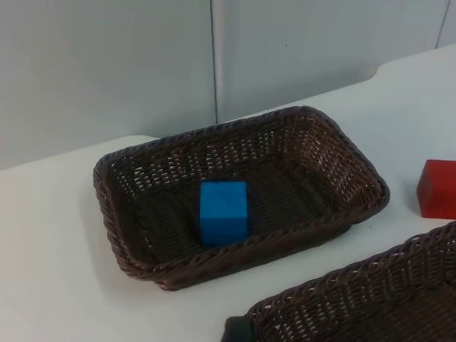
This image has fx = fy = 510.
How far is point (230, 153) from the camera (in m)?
0.638
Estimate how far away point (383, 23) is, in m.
0.791
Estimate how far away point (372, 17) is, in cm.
77.3
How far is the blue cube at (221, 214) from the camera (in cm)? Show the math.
True span ≈ 5.1 cm
Edge pixels: (198, 214), (248, 214)
Span in pixels = 248 − 198 = 50 px
Distance = focal length × true span / span in pixels = 510 × 5.1 / 50 = 52.0 cm
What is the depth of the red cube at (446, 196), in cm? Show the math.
True span ≈ 6.7 cm
Edge pixels: (445, 218), (448, 160)
Span in pixels = √((448 − 445)² + (218 − 160)²) = 58 px
Distance = focal length × true span / span in pixels = 510 × 6.7 / 58 = 58.9 cm
